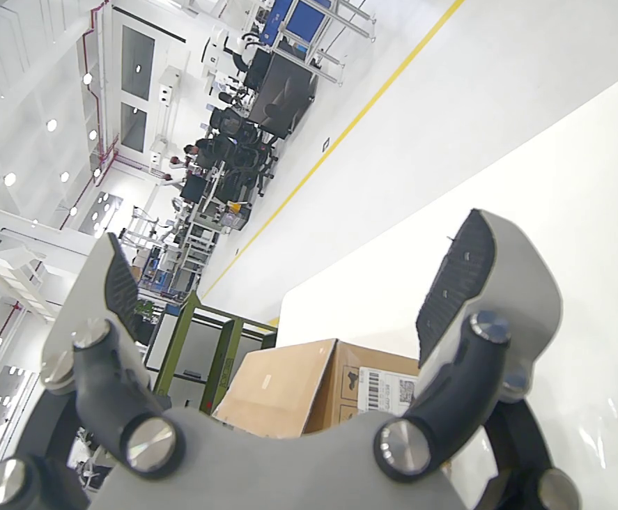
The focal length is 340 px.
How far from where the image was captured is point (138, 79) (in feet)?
16.73

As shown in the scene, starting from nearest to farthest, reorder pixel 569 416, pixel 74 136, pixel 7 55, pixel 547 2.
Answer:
pixel 569 416, pixel 547 2, pixel 7 55, pixel 74 136

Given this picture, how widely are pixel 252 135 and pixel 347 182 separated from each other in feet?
6.62

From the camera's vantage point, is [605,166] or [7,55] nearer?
[605,166]

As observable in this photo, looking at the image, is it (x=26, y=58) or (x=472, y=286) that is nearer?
(x=472, y=286)

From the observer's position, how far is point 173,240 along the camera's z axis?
528.7 cm

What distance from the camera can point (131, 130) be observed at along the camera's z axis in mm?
5345

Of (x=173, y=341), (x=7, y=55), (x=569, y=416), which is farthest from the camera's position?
(x=7, y=55)

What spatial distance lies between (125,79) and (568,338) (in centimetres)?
658.0

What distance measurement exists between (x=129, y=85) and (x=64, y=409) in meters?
6.55

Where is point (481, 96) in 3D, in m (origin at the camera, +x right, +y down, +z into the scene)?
(0.772, -0.709, 1.428)

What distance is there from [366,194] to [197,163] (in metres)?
2.58

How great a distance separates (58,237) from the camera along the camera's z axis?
3.99m

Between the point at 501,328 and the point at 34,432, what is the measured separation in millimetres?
99

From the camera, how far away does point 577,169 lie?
351mm

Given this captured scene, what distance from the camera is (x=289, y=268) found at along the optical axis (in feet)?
9.22

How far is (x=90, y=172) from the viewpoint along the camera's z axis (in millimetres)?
5315

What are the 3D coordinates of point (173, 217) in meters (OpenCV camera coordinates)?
(-2.324, -0.641, 5.438)

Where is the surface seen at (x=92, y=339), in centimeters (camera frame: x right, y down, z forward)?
(-5.0, 1.9, 7.4)

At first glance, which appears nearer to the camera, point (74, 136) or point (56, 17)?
point (56, 17)

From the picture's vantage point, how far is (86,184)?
5307 mm

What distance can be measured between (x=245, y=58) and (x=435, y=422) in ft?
13.92

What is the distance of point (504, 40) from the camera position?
1386 millimetres
